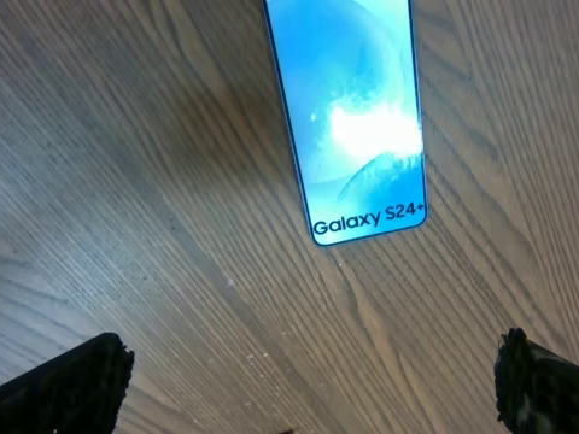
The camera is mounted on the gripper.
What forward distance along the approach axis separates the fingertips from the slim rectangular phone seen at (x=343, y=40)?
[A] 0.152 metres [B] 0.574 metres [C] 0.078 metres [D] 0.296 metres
A
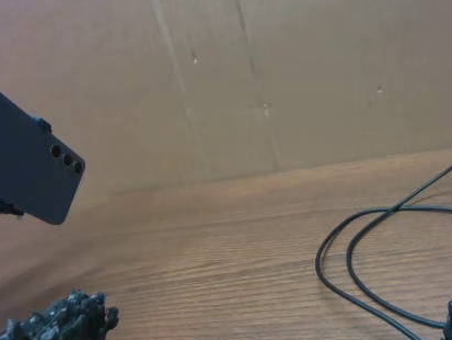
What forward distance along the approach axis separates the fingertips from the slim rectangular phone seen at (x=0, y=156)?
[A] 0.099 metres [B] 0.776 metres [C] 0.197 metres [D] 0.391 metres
C
